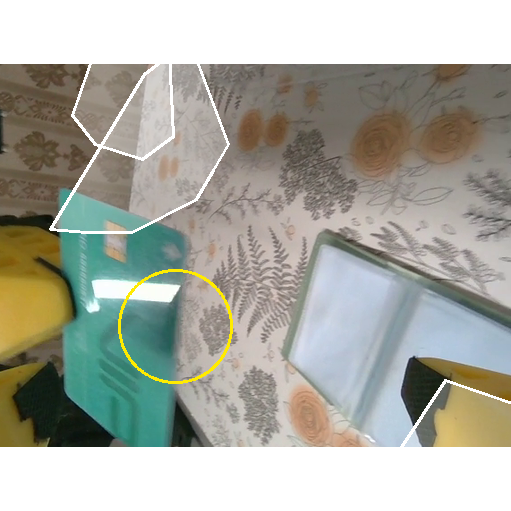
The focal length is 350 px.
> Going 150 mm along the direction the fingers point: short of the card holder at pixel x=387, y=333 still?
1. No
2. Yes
1
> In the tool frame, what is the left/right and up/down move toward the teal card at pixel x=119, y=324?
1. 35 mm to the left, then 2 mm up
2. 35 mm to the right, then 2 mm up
1
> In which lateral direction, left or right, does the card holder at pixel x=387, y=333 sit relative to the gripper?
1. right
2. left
1
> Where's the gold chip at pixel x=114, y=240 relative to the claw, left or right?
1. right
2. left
2
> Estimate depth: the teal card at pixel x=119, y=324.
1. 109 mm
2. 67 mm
1
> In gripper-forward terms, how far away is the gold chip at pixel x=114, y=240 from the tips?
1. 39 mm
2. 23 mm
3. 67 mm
2
